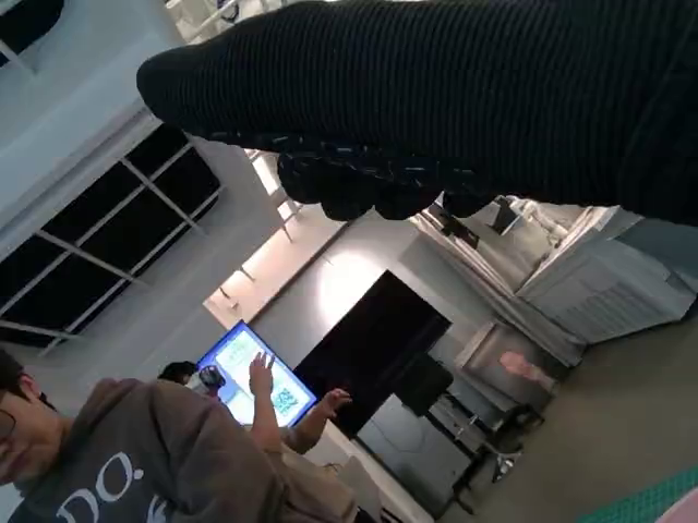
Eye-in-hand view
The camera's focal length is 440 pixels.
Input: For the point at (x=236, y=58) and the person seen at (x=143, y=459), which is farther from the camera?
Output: Between the point at (x=236, y=58) and the person seen at (x=143, y=459), the more distant from the lens is the person seen at (x=143, y=459).
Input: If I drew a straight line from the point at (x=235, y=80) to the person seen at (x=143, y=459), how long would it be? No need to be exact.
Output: The Euclidean distance from the point at (x=235, y=80) to the person seen at (x=143, y=459) measures 67 centimetres.
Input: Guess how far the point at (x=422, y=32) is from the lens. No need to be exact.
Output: The distance between the camera and the point at (x=422, y=32) comes out to 6 centimetres.
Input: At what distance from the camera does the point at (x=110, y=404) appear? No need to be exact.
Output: From the lens, the point at (x=110, y=404) is about 68 centimetres away.
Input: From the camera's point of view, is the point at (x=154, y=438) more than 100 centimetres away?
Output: No
